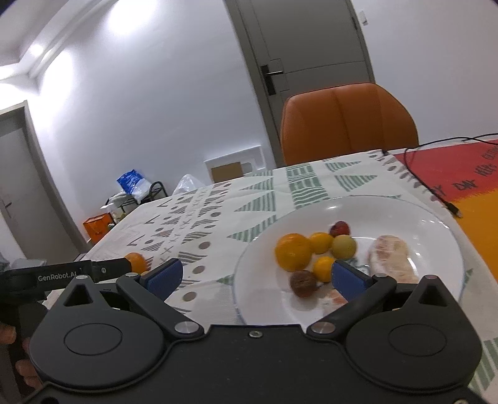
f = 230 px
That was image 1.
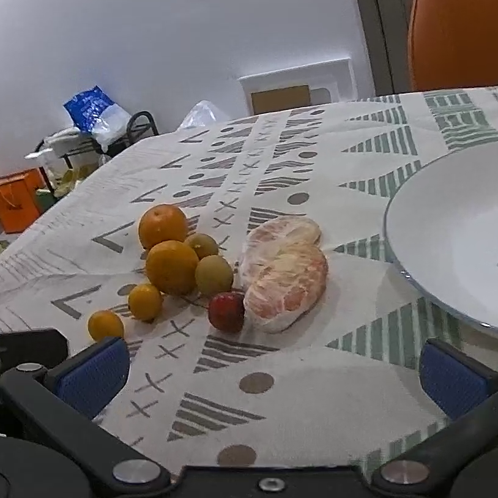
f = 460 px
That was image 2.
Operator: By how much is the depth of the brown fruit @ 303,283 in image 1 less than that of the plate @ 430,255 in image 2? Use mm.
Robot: 68mm
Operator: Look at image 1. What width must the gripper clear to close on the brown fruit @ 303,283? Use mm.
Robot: roughly 24mm
